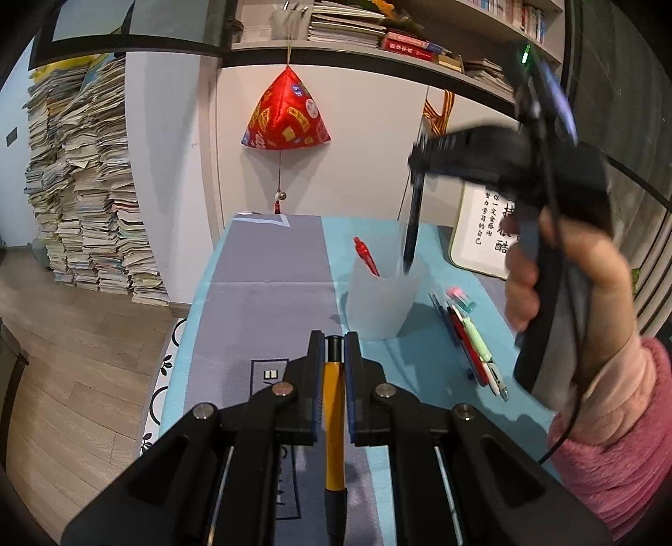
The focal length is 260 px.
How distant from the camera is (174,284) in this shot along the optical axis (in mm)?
757

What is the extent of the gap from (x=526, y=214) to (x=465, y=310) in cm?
25.3

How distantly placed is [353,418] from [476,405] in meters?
0.231

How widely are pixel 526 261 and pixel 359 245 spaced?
5.29 inches

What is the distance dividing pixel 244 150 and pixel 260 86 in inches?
6.72

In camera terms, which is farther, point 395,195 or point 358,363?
point 395,195

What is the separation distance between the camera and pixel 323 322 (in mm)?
294

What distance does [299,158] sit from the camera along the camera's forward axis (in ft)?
1.975

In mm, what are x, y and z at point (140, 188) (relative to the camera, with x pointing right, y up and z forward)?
(-537, 235, 524)

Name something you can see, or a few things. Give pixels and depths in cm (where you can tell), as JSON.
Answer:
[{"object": "table", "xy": [420, 378], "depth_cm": 24.9}, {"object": "translucent cup", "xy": [380, 300], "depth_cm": 24.1}, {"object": "red pyramid ornament", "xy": [285, 113], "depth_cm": 40.2}, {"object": "red pen", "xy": [365, 256], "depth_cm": 21.8}, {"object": "grey mat", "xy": [269, 286], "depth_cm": 32.6}, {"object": "dark pen", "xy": [414, 222]}]

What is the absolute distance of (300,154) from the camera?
593 mm

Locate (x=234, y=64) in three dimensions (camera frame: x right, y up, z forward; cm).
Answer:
(-24.7, 50.6, 42.9)

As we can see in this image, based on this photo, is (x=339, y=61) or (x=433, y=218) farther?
(x=433, y=218)

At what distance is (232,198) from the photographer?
0.653m

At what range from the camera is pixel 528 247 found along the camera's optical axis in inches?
4.40

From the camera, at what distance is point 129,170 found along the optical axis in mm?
548

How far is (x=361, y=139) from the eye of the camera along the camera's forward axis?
0.578 meters

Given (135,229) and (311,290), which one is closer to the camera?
(311,290)
